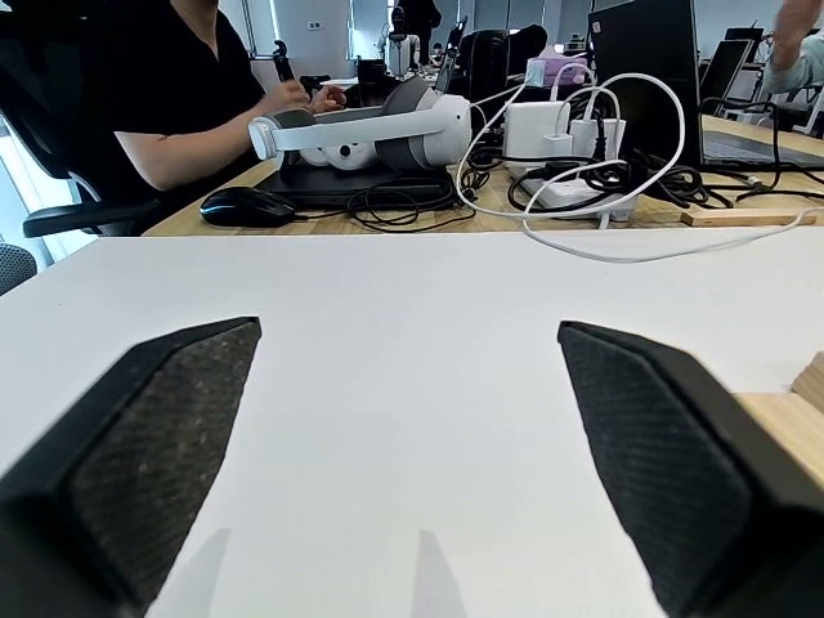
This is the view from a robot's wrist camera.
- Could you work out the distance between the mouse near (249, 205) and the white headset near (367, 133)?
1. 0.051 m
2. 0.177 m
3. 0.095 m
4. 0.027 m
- 2.
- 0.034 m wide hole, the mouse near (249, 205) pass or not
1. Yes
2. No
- 2.
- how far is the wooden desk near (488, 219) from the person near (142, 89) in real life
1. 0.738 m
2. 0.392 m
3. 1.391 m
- 1.
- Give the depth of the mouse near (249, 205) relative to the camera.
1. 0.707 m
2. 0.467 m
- 2.
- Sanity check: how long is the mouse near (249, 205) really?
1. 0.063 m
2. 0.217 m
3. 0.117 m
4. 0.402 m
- 3.
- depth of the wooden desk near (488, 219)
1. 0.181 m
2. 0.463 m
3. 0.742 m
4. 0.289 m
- 2.
